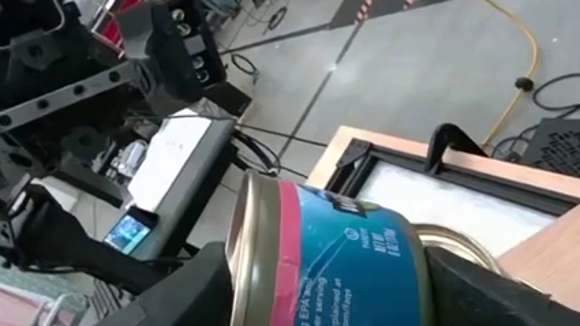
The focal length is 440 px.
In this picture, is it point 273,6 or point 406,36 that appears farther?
point 273,6

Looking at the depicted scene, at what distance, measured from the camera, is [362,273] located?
0.09 m

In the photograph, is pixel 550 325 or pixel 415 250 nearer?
pixel 550 325

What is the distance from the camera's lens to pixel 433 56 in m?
2.31

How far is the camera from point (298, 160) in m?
2.87

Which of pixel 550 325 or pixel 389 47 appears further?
pixel 389 47

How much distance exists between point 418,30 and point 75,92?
256.2 centimetres

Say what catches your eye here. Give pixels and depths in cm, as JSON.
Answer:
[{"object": "pink-and-blue top tin", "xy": [330, 322], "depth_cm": 8.3}]

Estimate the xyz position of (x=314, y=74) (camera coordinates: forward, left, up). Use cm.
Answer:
(336.3, -18.5, 66.2)

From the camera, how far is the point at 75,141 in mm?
259

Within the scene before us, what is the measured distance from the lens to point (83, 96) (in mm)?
246

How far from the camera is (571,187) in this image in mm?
440

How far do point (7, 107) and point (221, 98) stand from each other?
385.3cm

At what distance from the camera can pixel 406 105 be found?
7.464ft

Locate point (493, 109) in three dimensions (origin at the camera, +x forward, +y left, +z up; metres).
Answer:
(1.797, -0.824, 0.214)

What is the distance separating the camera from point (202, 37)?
266mm

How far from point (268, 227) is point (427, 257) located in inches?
1.47

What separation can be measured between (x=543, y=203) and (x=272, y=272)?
1.510 feet
